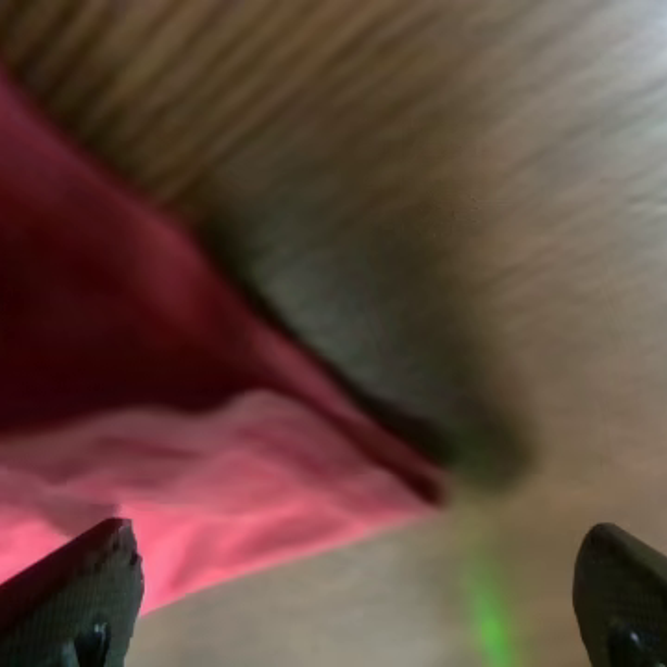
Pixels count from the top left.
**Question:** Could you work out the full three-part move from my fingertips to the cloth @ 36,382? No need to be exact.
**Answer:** left: 4 cm, then up: 3 cm, then back: 0 cm

